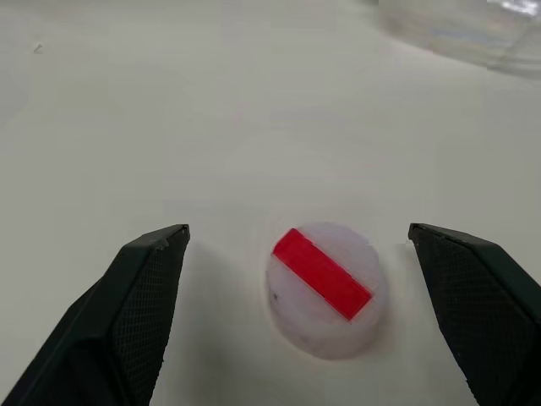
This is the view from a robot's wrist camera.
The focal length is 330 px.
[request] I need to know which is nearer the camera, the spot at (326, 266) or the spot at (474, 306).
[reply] spot at (474, 306)
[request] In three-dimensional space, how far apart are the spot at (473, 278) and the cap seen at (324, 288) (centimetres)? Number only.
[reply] 3.6
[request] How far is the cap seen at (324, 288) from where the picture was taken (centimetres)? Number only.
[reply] 9.0
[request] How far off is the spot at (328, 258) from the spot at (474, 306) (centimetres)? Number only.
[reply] 3.7
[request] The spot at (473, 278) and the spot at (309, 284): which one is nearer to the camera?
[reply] spot at (473, 278)
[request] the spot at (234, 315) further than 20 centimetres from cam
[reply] nope
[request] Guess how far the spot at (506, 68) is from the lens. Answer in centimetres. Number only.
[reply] 20.0
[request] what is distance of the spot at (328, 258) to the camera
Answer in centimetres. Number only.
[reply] 9.6
